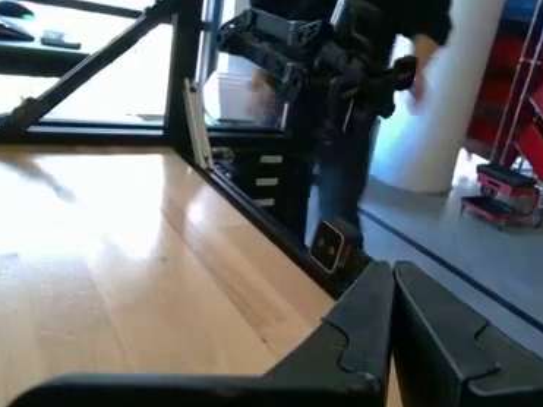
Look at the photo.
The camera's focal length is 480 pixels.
### Camera distance of the spot at 34,163?
651 mm

### Compute the depth of the spot at 125,196 in camera coordinates.
597 mm

### How far is it from the spot at 542,24 over to the spot at 34,163?
3504 mm

### Quick sanity check: the spot at 239,303 more than 870 mm out from the camera? Answer yes or no.
no

### From where this photo was taken, how far away is the spot at 226,170?
871 mm

### how far away is the spot at 111,66 from the camera in this shot
773 mm

### The spot at 491,353 or the spot at 542,24, farther from camera?
the spot at 542,24

### How distant is the spot at 125,196 from the spot at 226,170?
294 mm

